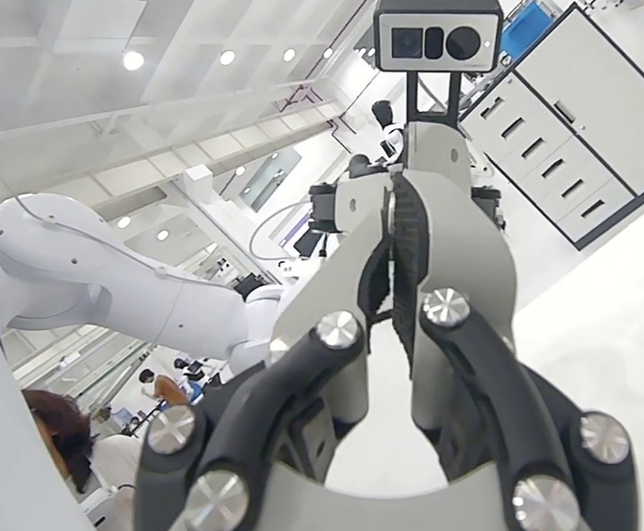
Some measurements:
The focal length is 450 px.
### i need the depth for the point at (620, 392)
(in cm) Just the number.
32.6

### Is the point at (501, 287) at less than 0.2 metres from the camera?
yes

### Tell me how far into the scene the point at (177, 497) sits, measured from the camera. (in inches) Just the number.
3.1

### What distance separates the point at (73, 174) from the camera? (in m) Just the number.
5.470

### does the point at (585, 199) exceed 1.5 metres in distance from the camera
yes

